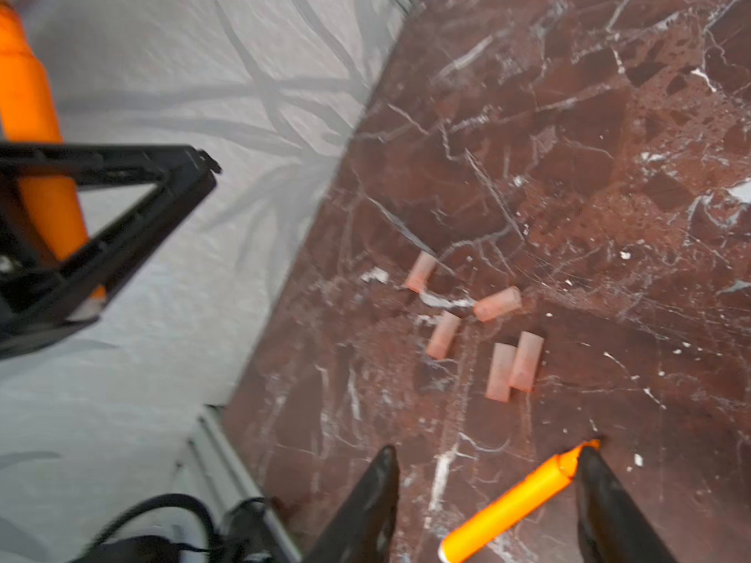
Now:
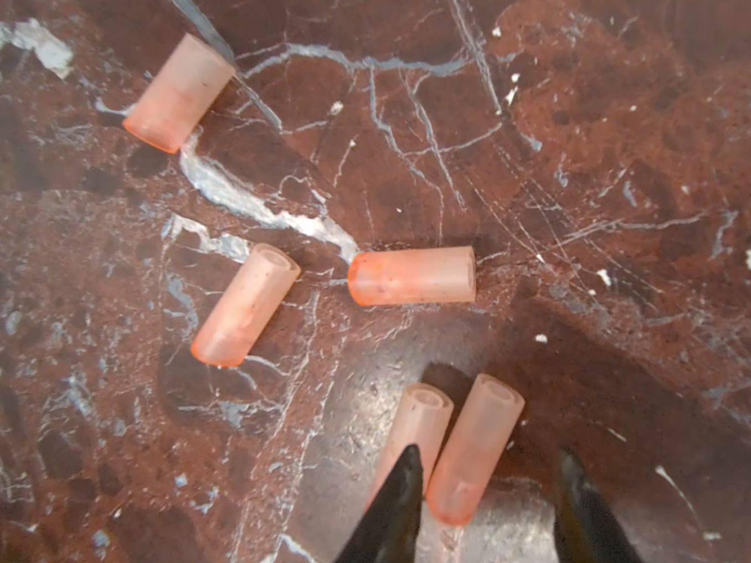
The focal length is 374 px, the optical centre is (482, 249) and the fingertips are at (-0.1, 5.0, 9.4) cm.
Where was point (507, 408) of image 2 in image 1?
[534, 339]
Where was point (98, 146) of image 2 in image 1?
[395, 301]
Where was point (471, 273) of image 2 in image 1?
[517, 297]
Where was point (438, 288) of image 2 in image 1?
[505, 305]
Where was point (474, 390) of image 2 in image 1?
[521, 337]
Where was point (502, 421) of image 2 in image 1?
[533, 345]
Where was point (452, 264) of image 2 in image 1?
[508, 294]
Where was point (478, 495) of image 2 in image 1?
[530, 378]
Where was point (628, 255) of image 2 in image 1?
[576, 271]
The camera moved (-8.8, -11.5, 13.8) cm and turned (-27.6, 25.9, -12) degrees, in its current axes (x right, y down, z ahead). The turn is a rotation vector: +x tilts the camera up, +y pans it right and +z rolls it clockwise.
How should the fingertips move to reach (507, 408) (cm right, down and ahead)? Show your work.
Same point in image 1: (534, 339)
Lens distortion: small
Without the rotation = (534, 339) rotated by (27.6, -25.9, 12) degrees = (357, 143)
Shift in y = 143 − 408 = -265 px
Pixels from centre = 143 − 249 = -106 px
Depth = (focal length × move down − pixels from centre × move ahead) ÷ shift = (374 × (-11.5) − (-106) × 13.8) ÷ (-265) = (-4301 − (-1462.8)) ÷ (-265) = -2838.2 ÷ (-265) = 10.7 cm
Right of the camera ≈ 0.7 cm
Down from the camera ≈ 4.3 cm
From the fingertips = (right, down, depth) − fingertips = (0.7, 4.3, 10.7) − (-0.1, 5.0, 9.4) = (0.8, -0.7, 1.3) cm
If I closed now, would that point be between the fingertips? maybe
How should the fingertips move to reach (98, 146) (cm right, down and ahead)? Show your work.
Same point in image 1: (395, 301)
Lens distortion: small, but non-square pixels can throw off triangulation
Depth ≈ 14.1 cm
Right of the camera ≈ -14.5 cm
Down from the camera ≈ -3.7 cm
From the fingertips = (right, down, depth) − fingertips = (-14.5, -3.7, 14.1) − (-0.1, 5.0, 9.4) = (-14.4, -8.7, 4.7) cm
If I closed now, would that point be between the fingertips? no
